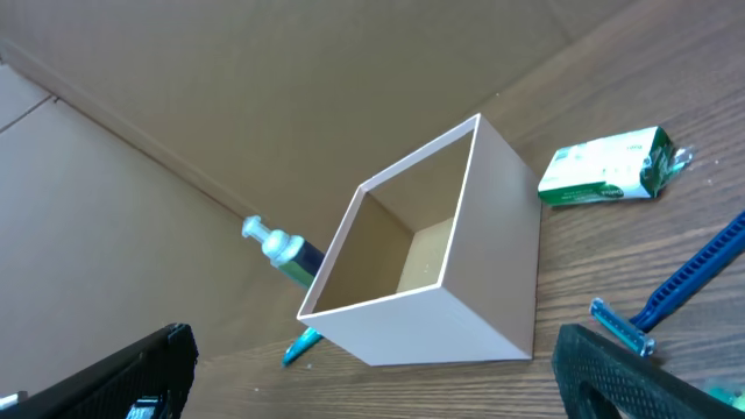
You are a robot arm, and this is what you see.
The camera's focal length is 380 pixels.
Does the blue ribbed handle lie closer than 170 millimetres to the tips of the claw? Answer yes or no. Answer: No
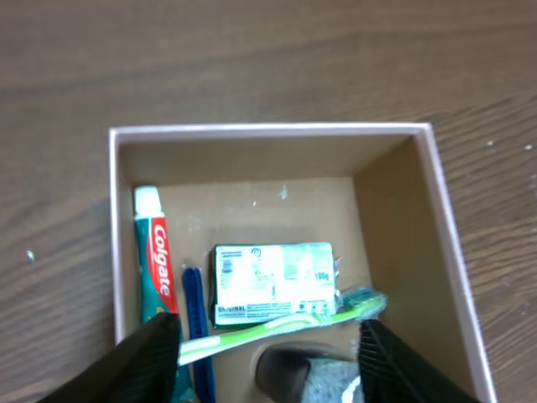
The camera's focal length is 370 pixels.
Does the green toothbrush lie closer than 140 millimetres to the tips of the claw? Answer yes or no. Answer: No
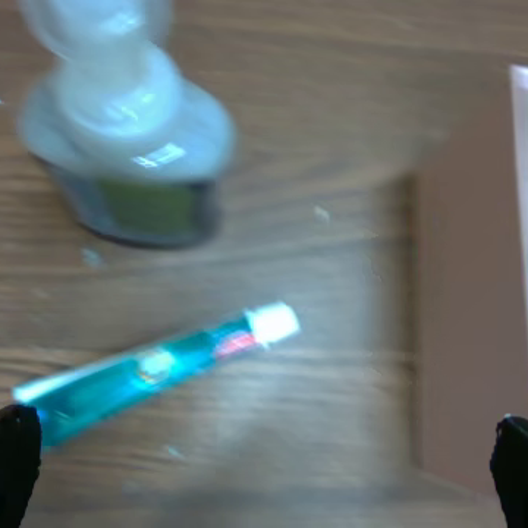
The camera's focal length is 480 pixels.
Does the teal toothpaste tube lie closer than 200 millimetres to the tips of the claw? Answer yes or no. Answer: Yes
